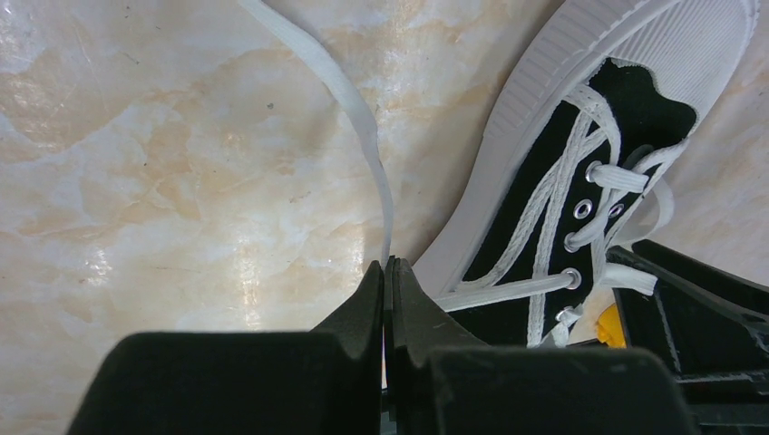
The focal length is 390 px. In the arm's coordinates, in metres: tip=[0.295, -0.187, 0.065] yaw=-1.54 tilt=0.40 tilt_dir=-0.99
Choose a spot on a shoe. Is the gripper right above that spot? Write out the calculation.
Shoe: at (615, 85)
Going straight down, the gripper lands at: (354, 195)
Gap right in the picture ~ 0.089 m
Gap up in the picture ~ 0.058 m
Picture right, in the arm's axes = (cos(yaw), sin(yaw)) = (cos(-1.54), sin(-1.54)) = (0.031, -1.000)
Picture up, in the arm's axes = (-sin(yaw), cos(yaw)) = (1.000, 0.031)
Move = gap right * picture right + gap up * picture up = 0.089 * (0.031, -1.000) + 0.058 * (1.000, 0.031) = (0.061, -0.087) m
Goal = tip + move = (0.295, -0.187) + (0.061, -0.087) = (0.356, -0.274) m
Distance to move = sqrt(0.061**2 + (-0.087)**2) = 0.106 m
Lined up (within 0.02 m)? 0.106 >= 0.02, so no
